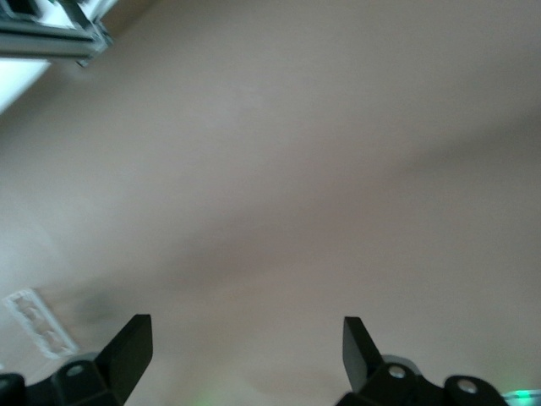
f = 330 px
Find which of the surface at 457,327 and the surface at 327,21 lies farther from the camera.
a) the surface at 327,21 b) the surface at 457,327
b)
Find which of the surface at 330,319 and the surface at 131,45 lies farther from the camera.
a) the surface at 330,319 b) the surface at 131,45
a)
Depth reading at the surface at 369,255?
a) 58.1 cm b) 28.9 cm
a)
How far off is the surface at 396,346 from whoever took this picture?
a) 63.4 cm b) 103.0 cm
a)
Say how far the surface at 457,327 is from the surface at 369,255.
a) 10.7 cm b) 20.4 cm
b)
How far away from the viewer does the surface at 123,55 sit?
a) 114.8 cm b) 58.3 cm c) 29.6 cm
b)
